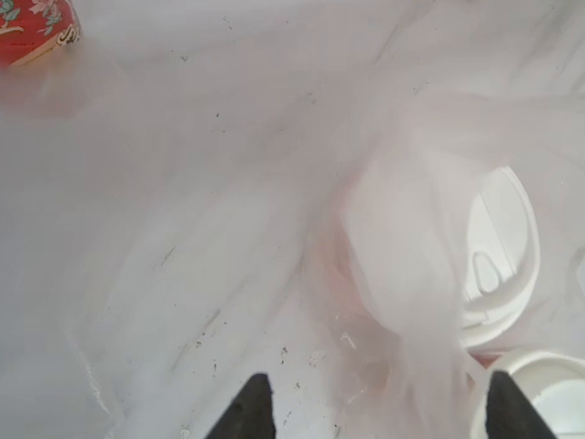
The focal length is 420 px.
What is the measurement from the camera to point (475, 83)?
0.386 m

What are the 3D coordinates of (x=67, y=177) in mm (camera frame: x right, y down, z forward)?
(-151, -31, 335)

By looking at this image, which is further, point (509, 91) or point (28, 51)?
point (509, 91)

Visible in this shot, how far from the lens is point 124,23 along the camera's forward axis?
35.8cm

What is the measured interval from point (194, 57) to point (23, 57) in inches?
4.30

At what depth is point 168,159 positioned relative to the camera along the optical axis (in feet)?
1.130

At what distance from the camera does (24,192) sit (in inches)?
13.05

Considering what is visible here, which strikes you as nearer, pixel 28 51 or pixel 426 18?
pixel 28 51

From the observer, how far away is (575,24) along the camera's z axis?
41.4 centimetres

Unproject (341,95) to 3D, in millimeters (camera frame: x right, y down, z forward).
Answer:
(45, -104, 368)

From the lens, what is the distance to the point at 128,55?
35.4 centimetres

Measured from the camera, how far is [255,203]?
0.346 metres

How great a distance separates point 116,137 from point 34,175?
54 millimetres

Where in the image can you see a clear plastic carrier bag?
(412, 313)

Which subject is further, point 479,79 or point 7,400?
point 479,79

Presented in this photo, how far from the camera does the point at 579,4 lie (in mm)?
420

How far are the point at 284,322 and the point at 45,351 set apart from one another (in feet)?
0.483

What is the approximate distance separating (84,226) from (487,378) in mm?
278
